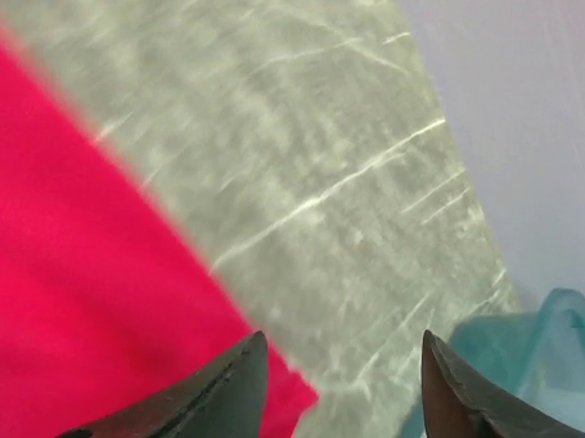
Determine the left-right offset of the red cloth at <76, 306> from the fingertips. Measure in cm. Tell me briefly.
Just about 10.3 cm to the left.

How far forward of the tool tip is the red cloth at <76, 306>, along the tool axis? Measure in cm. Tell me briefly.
About 3.3 cm.

